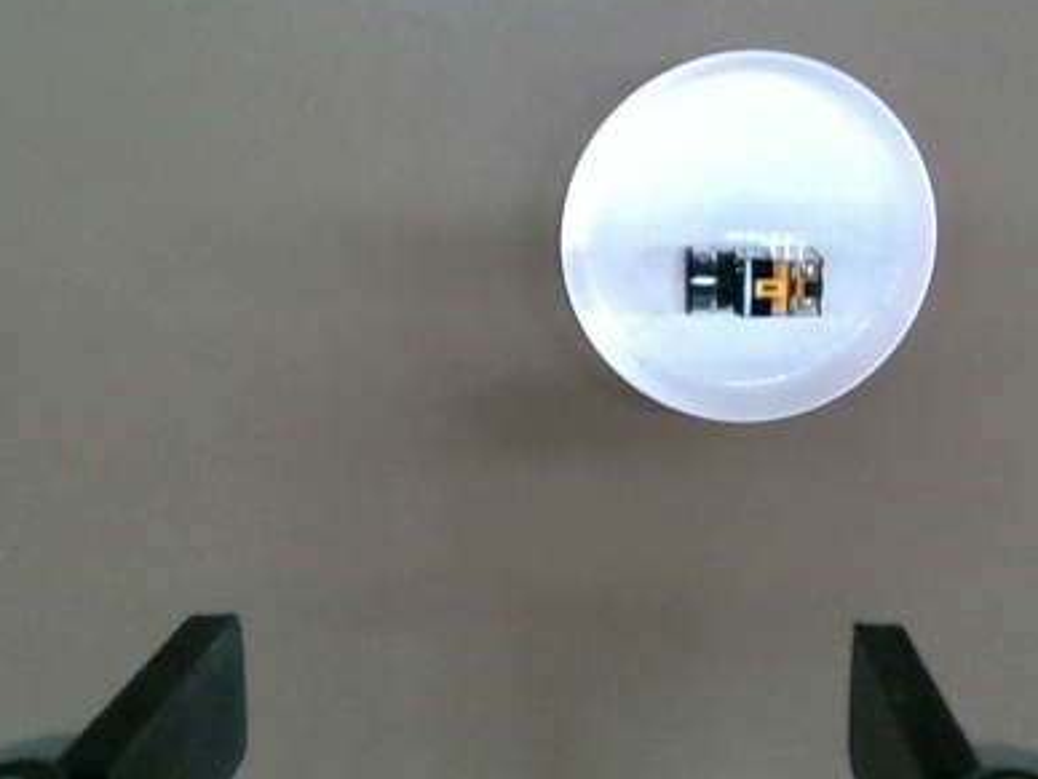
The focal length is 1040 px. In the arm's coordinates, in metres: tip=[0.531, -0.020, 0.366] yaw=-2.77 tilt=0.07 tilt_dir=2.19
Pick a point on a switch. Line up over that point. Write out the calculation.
Switch: at (761, 285)
Going straight down, the gripper lands at: (583, 261)
Offset right in the image ≈ 0.085 m
Offset up in the image ≈ -0.008 m
Image right, in the arm's axes = (cos(yaw), sin(yaw)) = (cos(-2.77), sin(-2.77)) = (-0.932, -0.363)
Image up, in the arm's axes = (-sin(yaw), cos(yaw)) = (0.363, -0.932)
Move = offset right × image right + offset up × image up = 0.085 × (-0.932, -0.363) + (-0.008) × (0.363, -0.932) = (-0.082, -0.023) m
New position = tip + move = (0.531, -0.020) + (-0.082, -0.023) = (0.449, -0.043) m
Length of the move = √((-0.082)² + (-0.023)²) = 0.085 m
Already lined up (within 0.02 m)? 0.085 ≥ 0.02, so no
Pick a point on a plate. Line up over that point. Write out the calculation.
Plate: at (656, 148)
Going straight down, the gripper lands at: (583, 261)
Offset right in the image ≈ 0.037 m
Offset up in the image ≈ 0.055 m
Image right, in the arm's axes = (cos(yaw), sin(yaw)) = (cos(-2.77), sin(-2.77)) = (-0.932, -0.363)
Image up, in the arm's axes = (-sin(yaw), cos(yaw)) = (0.363, -0.932)
Move = offset right × image right + offset up × image up = 0.037 × (-0.932, -0.363) + 0.055 × (0.363, -0.932) = (-0.015, -0.065) m
New position = tip + move = (0.531, -0.020) + (-0.015, -0.065) = (0.516, -0.085) m
Length of the move = √((-0.015)² + (-0.065)²) = 0.067 m
Already lined up (within 0.02 m)? 0.067 ≥ 0.02, so no
